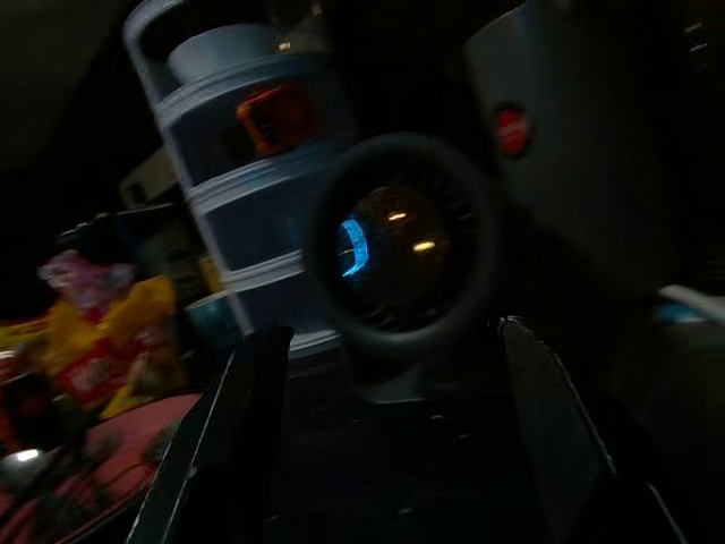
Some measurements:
Q: Point (491,229) vs point (315,217): is the first one farther from the camera? Answer yes or no.
A: no
Q: From the camera, how far is point (568,98), in cm? A rough figure will do.
A: roughly 35cm
Q: In this picture, how far from the camera is point (523,170), in cm? A rough figure will do.
A: roughly 38cm
